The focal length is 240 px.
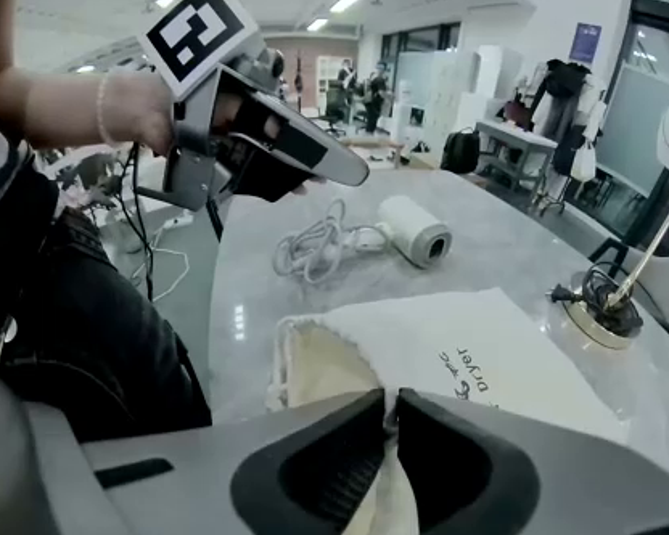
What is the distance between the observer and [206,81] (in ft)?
0.42

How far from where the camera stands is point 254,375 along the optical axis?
24.4 centimetres

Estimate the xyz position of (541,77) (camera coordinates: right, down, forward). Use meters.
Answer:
(1.956, -2.008, 1.529)

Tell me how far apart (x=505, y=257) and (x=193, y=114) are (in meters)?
0.46

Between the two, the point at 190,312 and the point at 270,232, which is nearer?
the point at 270,232

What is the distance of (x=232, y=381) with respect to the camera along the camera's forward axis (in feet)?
0.79

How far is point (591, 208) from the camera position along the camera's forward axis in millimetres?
1855

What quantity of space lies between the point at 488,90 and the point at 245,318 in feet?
11.53

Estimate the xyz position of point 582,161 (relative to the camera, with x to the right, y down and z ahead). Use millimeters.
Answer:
(2165, -1016, 1374)

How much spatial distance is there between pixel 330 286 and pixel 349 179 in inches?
7.25

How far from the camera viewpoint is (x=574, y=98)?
126.8 centimetres

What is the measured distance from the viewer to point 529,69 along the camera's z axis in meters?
1.67

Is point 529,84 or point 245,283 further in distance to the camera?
point 529,84

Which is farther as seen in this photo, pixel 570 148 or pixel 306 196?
pixel 570 148

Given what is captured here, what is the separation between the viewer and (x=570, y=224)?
5.938ft

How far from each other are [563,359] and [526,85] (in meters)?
3.15

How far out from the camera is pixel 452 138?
5.912 feet
